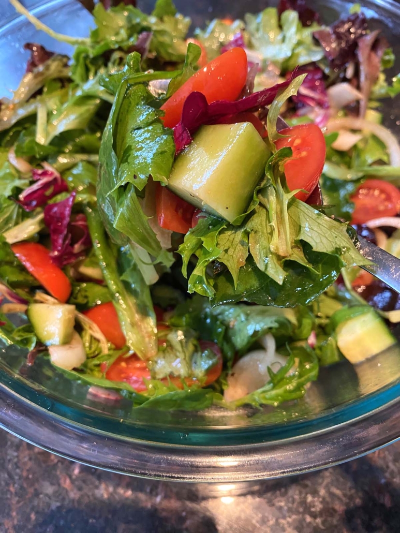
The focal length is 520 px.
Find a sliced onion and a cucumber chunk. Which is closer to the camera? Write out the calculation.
Sliced onion: pixel (342, 94), depth ≈ 20.2 cm
Cucumber chunk: pixel (220, 169), depth ≈ 11.3 cm
Comparison: 11.3 < 20.2
Closer to the camera: cucumber chunk
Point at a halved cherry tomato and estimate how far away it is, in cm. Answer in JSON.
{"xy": [141, 370], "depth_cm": 16.3}
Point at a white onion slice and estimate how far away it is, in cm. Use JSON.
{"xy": [253, 370], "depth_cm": 16.1}
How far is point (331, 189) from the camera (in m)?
0.19
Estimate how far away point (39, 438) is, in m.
0.13
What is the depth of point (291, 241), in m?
0.12
